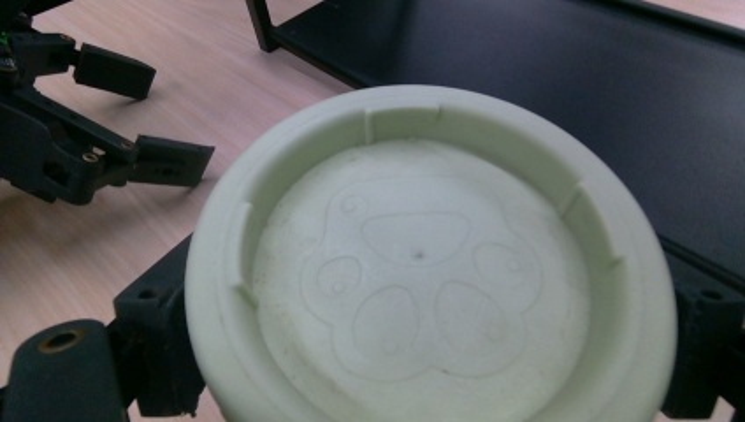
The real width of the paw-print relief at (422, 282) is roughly 2 inches.
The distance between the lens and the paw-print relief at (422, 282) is 3 inches.
